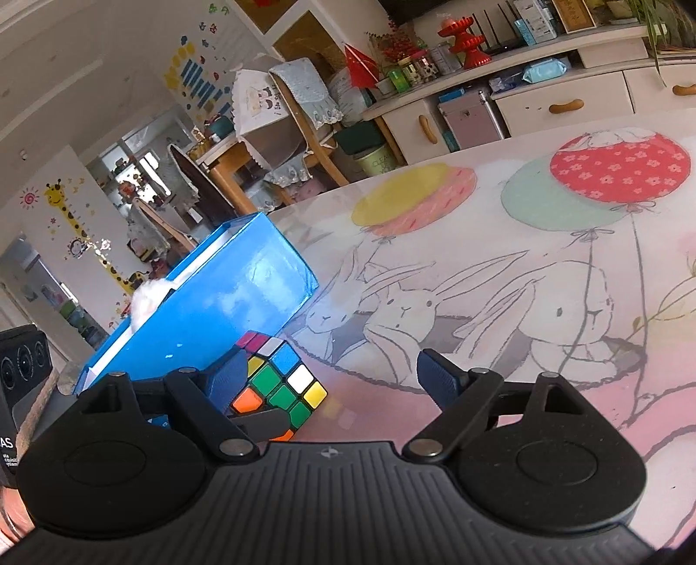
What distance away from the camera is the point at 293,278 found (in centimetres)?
30.7

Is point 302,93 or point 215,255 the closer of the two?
point 215,255

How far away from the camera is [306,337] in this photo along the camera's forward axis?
0.270 m

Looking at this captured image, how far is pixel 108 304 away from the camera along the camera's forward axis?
122.58 inches

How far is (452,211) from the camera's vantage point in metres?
0.285

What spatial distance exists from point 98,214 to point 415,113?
3.574 meters

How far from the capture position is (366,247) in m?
0.332

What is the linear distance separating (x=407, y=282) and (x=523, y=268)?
91mm

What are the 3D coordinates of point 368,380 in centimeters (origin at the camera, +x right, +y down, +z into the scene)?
(2.2, 6.5, 19.2)

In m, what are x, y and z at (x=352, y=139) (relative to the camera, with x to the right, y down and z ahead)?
(0.100, -0.729, 1.625)

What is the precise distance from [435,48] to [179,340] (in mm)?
1400

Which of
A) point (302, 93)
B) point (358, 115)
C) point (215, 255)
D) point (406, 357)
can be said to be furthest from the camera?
point (358, 115)

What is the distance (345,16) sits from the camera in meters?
1.284

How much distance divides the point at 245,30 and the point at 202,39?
51.8 centimetres

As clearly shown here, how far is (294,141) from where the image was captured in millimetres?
1658

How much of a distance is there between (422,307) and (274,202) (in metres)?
1.811

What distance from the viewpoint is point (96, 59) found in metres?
1.826

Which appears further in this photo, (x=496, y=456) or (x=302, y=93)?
(x=302, y=93)

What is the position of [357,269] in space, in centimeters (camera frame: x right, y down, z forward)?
(2.3, -0.6, 30.7)

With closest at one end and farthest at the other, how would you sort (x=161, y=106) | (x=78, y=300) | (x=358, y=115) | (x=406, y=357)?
(x=406, y=357) → (x=358, y=115) → (x=78, y=300) → (x=161, y=106)

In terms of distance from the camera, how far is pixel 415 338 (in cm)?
19.6

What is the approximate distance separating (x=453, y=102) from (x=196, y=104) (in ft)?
8.075

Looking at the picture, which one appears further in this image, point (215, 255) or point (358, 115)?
point (358, 115)
